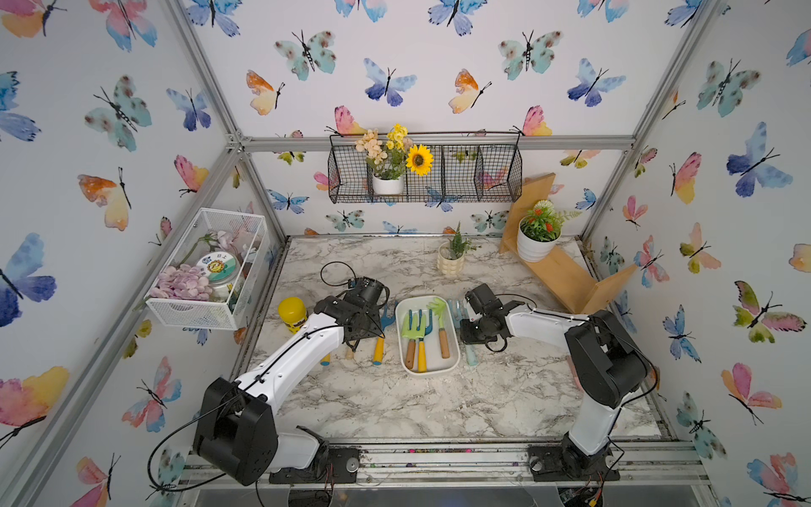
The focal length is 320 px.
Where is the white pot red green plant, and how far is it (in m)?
(537, 235), 0.967 m
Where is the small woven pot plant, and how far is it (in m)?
(450, 254), 1.044 m
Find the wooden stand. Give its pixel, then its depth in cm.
(564, 275), 103.3 cm
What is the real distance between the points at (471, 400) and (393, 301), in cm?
38.5
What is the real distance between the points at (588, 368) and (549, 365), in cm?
44.6
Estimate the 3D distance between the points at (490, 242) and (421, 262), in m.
0.284
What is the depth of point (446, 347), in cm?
92.4
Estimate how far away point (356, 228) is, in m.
1.255
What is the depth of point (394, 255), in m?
1.183
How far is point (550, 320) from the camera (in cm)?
59.3
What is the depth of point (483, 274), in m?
1.124
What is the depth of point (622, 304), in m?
1.059
